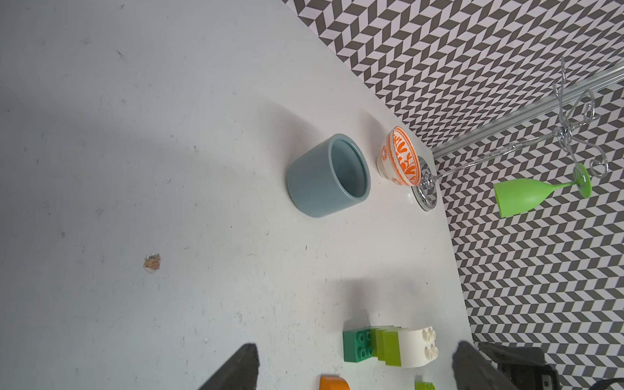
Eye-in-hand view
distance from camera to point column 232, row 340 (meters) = 0.204
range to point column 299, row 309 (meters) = 0.258
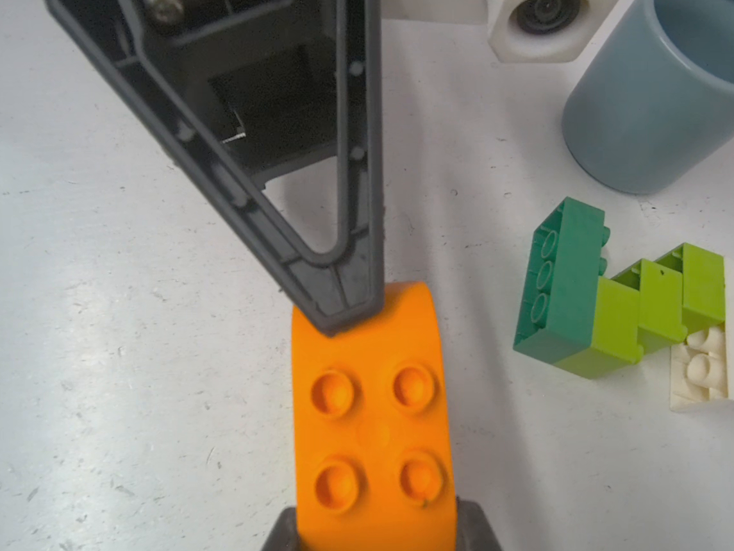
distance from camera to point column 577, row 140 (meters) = 0.241
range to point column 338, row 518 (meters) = 0.082
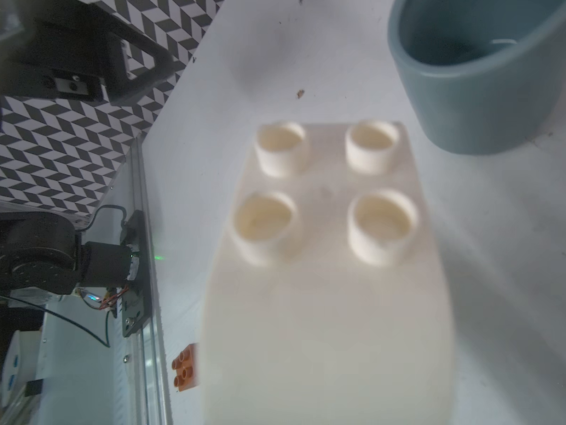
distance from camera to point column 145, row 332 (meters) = 0.340
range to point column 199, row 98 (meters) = 0.400
